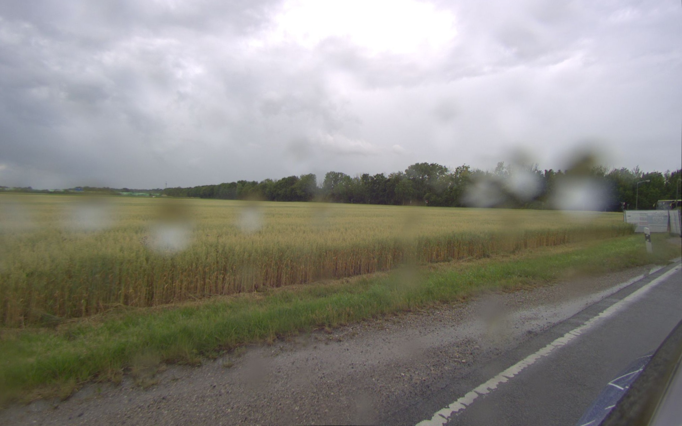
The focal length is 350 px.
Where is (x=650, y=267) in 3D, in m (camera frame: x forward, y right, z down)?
(10.50, 9.37, 1.67)

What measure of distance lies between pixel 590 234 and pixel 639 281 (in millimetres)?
15887

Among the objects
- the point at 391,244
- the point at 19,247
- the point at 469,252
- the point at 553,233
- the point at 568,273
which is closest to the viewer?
the point at 19,247

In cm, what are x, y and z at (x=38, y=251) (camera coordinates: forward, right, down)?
(588, -497, 68)

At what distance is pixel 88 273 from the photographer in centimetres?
565

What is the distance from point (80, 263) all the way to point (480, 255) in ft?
38.3

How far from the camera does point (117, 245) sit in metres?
6.84

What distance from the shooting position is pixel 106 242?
6971 millimetres

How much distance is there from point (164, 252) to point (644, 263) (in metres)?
12.4

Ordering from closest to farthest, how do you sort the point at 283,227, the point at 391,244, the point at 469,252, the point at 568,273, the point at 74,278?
the point at 74,278
the point at 568,273
the point at 391,244
the point at 283,227
the point at 469,252

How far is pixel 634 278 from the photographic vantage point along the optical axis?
26.0 ft

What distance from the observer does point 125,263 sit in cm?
576

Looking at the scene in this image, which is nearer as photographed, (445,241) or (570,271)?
(570,271)

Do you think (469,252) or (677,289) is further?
(469,252)

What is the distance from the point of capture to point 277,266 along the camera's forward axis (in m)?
7.83

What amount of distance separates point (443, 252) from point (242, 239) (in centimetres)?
664

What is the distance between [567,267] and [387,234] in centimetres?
462

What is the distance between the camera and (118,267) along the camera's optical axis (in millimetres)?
5760

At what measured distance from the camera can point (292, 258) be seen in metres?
8.27

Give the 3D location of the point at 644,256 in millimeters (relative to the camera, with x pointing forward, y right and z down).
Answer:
(10536, 9196, 1369)

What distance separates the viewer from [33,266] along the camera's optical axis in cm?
532

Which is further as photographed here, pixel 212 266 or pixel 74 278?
pixel 212 266

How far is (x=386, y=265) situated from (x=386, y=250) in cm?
40
